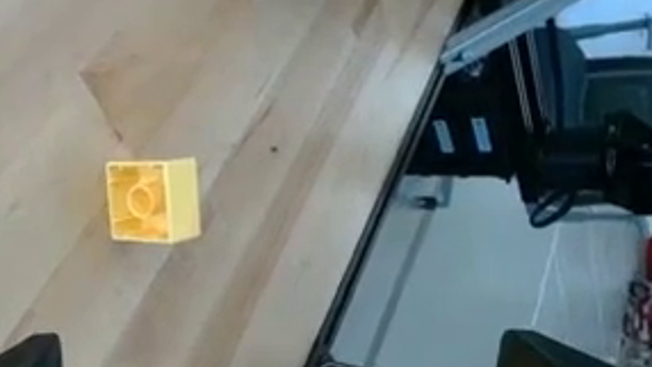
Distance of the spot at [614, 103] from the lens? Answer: Approximately 2653 mm.
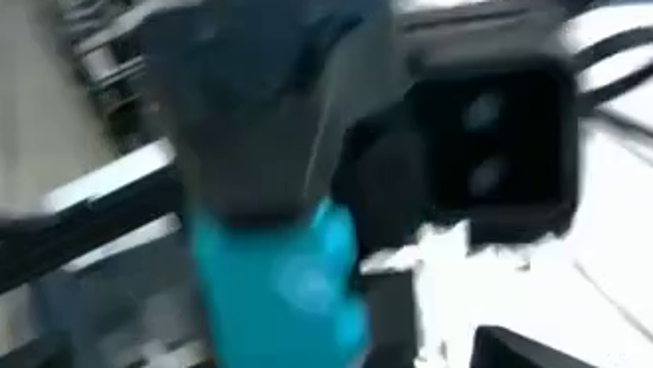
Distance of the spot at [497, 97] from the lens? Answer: Approximately 187 mm.
